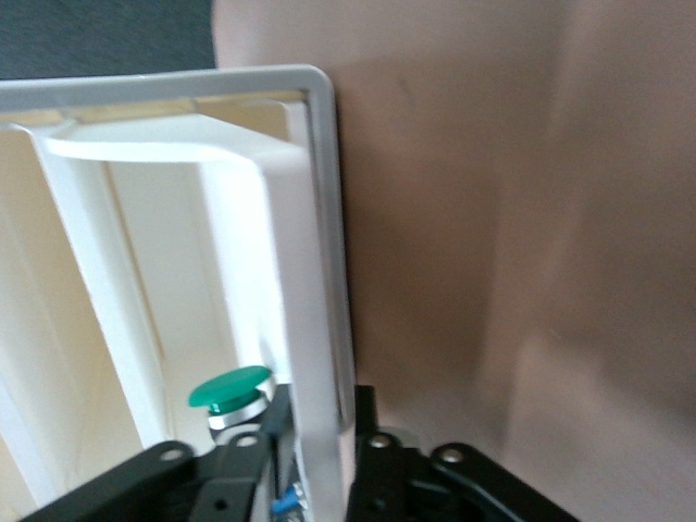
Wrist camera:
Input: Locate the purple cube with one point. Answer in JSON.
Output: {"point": null}
Input: How far away from the viewer does the point at (385, 219) sit, in cm? Roughly is fine. Answer in JSON.
Output: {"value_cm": 24}
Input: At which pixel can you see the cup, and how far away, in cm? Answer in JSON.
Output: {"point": null, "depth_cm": null}
Input: Find the green button. Give the pixel, then the depth in cm. Answer in JSON.
Output: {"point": [230, 390], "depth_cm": 19}
Input: What is the direct line distance between the point at (449, 241) and the point at (408, 362), in cm? Roughly is fine. Answer in JSON.
Output: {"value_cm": 9}
